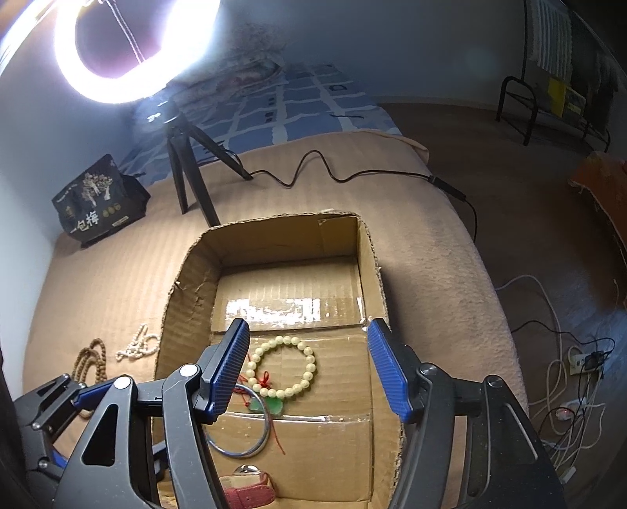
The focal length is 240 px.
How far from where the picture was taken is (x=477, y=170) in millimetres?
813

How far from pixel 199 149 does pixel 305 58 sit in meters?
1.054

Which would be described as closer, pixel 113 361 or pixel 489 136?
pixel 113 361

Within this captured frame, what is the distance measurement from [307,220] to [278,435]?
19.4 centimetres

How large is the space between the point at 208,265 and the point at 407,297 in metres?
0.210

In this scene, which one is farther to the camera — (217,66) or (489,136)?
(489,136)

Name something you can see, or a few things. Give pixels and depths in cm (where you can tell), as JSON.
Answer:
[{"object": "pale green bead bracelet", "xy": [312, 362]}, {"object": "open cardboard box", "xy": [290, 282], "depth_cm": 24.6}, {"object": "blue bangle", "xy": [235, 454]}, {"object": "red watch", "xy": [247, 491]}]

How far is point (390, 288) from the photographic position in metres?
0.233

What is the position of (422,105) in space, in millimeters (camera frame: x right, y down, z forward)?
(772, -1049, 1249)

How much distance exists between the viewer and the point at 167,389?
6.2cm

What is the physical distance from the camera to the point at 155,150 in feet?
2.145

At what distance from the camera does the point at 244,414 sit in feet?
0.584

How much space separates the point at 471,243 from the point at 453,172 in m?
0.785

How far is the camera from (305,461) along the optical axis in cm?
14.7

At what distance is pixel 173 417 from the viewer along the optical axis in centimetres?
5.0

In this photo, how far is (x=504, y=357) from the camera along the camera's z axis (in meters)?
0.168

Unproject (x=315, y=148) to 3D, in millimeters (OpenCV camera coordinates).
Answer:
(13, -203, 405)

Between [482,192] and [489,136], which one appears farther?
[489,136]
